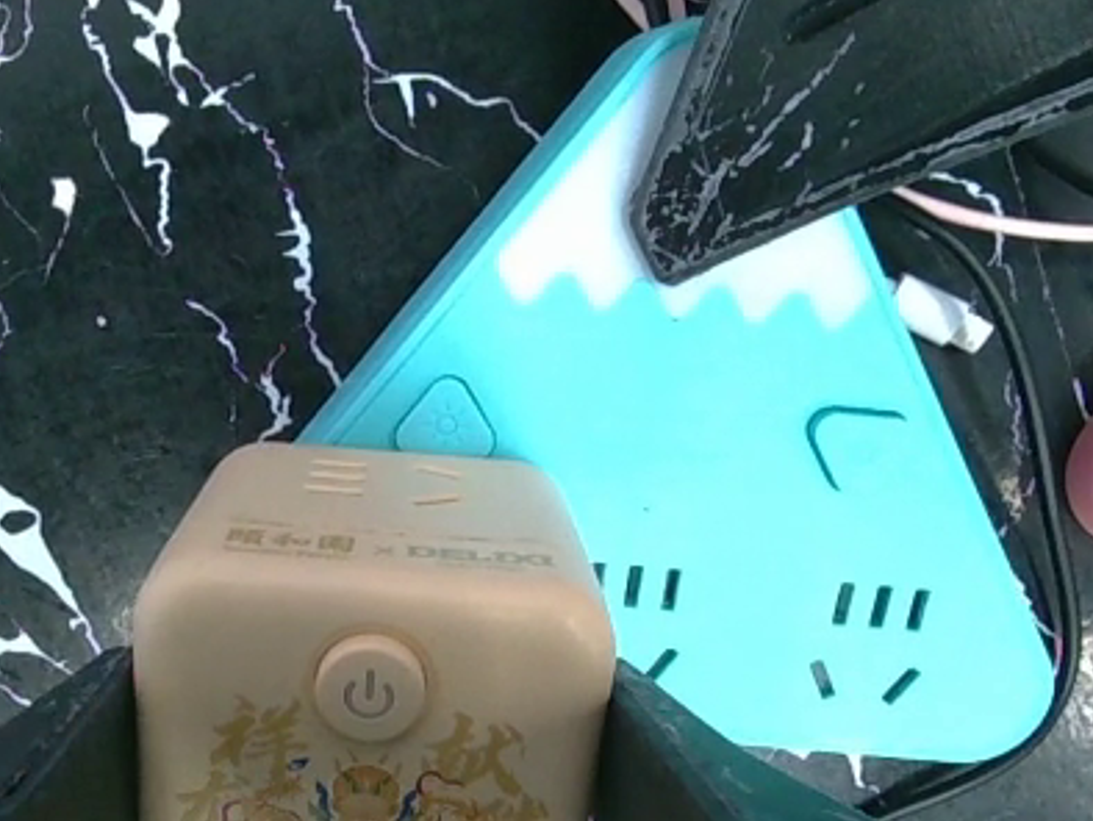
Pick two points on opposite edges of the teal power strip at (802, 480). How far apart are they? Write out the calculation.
Real size ≈ 12.8 cm
Edge pixels: (482, 217), (1052, 685)
Apparent size = sqrt((1052 - 482)^2 + (685 - 217)^2) = 738 px
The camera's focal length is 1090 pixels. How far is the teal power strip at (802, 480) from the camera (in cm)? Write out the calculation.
Distance = focal length * real size / apparent size = 1090 * 12.8 / 738 = 18.9 cm
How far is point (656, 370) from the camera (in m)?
0.17
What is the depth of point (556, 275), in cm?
16.6
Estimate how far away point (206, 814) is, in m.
0.13
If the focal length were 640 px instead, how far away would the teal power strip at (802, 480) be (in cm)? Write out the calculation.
Distance = focal length * real size / apparent size = 640 * 12.8 / 738 = 11.1 cm
